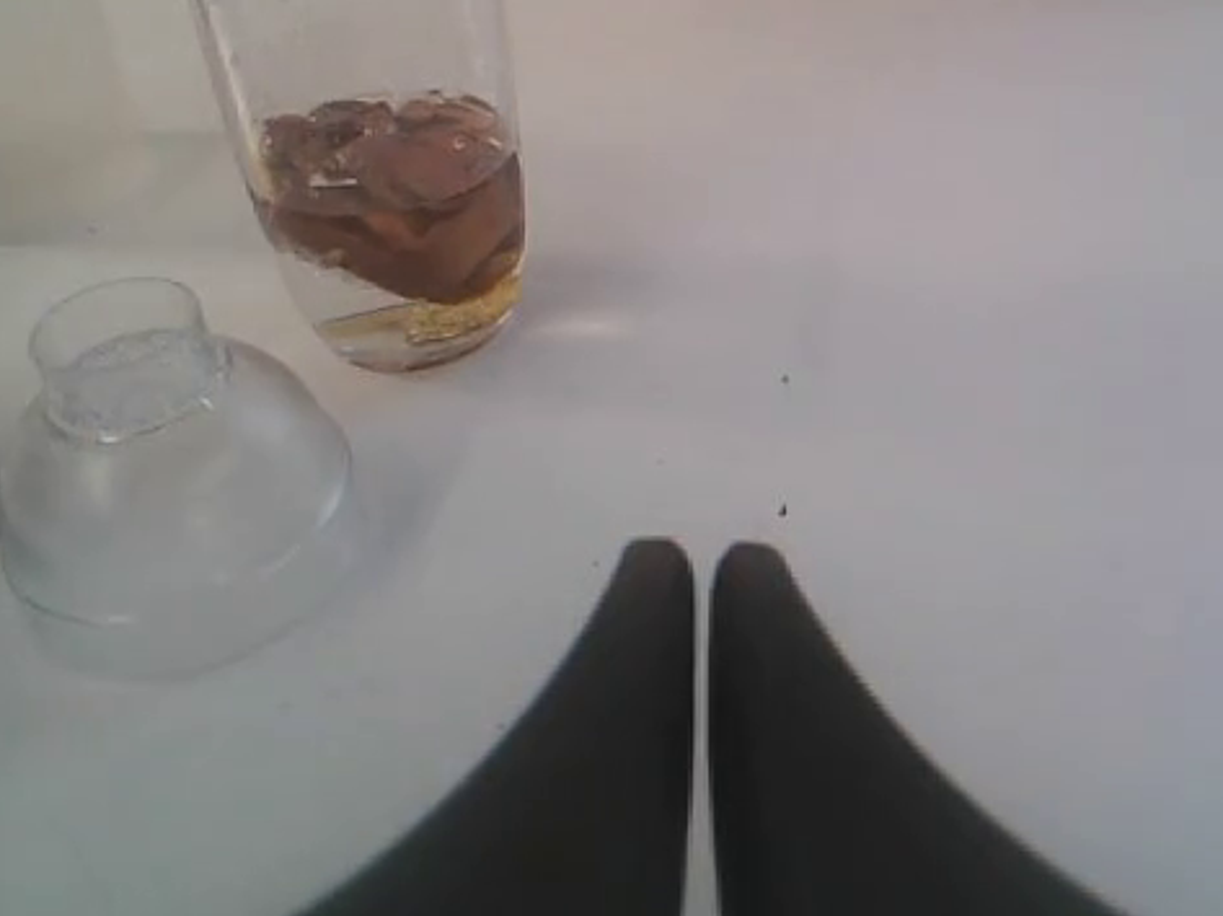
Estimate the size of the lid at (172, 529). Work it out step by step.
True size ≈ 9.9 cm
Opposite edges: (164, 677), (187, 287)
Apparent size = √((187 − 164)² + (677 − 287)²) = 391 px
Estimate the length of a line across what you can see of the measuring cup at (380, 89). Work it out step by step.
True size ≈ 8.1 cm
Opposite edges: (225, 113), (511, 69)
Apparent size = √((511 − 225)² + (113 − 69)²) = 289 px
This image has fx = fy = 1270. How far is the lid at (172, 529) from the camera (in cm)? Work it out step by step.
Distance = focal length × true size / apparent size = 1270 × 9.9 / 391 = 32.2 cm
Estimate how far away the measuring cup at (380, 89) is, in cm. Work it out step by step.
Distance = focal length × true size / apparent size = 1270 × 8.1 / 289 = 35.6 cm
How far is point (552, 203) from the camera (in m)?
0.496
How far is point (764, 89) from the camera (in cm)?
56.4
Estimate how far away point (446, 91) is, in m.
0.354
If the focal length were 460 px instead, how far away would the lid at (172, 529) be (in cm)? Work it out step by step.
Distance = focal length × true size / apparent size = 460 × 9.9 / 391 = 11.6 cm
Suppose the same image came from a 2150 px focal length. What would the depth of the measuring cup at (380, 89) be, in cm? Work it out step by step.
Distance = focal length × true size / apparent size = 2150 × 8.1 / 289 = 60.3 cm
